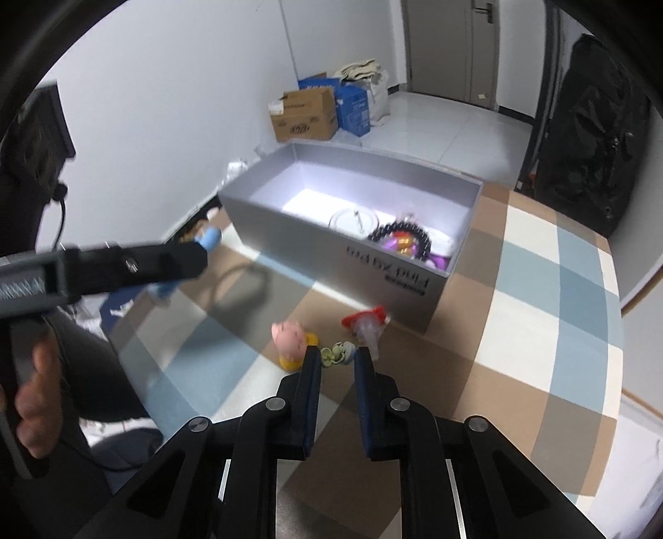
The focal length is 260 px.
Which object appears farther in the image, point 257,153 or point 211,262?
point 257,153

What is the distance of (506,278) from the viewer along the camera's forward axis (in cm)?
17.2

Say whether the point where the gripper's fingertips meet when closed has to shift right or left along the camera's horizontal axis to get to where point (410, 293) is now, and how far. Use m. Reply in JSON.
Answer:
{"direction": "right", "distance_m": 0.038}

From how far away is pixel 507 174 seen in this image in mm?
932

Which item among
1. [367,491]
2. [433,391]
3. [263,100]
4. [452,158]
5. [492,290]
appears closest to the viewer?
[367,491]

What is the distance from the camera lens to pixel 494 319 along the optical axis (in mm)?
155

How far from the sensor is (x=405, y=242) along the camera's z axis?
18.5 centimetres

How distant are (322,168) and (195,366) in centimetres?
20.6

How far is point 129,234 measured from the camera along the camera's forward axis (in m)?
0.701

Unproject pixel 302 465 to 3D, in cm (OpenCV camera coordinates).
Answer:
(-2.0, 10.1, 11.9)

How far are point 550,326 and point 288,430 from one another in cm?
19.1

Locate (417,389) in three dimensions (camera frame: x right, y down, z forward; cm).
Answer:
(4.7, 6.0, 13.8)

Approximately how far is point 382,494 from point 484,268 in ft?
0.577

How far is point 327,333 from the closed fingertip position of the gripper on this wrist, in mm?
40

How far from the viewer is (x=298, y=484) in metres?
0.112

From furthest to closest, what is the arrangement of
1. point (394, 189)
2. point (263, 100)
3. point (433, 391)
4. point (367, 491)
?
point (263, 100)
point (394, 189)
point (433, 391)
point (367, 491)

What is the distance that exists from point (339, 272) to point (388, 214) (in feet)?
0.313

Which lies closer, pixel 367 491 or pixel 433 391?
pixel 367 491

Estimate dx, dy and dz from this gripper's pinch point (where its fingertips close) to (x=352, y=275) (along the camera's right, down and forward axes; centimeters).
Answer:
(0.8, -4.4, 2.6)

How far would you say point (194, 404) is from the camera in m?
0.145

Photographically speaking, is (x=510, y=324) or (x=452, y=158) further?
(x=452, y=158)

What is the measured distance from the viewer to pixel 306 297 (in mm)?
186

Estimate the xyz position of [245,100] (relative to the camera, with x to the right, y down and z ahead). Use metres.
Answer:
(-0.395, -0.808, 0.831)

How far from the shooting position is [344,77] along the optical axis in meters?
1.021

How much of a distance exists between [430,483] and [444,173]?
0.600 feet

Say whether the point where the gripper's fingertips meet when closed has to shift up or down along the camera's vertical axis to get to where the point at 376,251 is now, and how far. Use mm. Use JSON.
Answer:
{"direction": "up", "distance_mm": 54}

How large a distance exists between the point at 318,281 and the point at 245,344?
2.81 inches
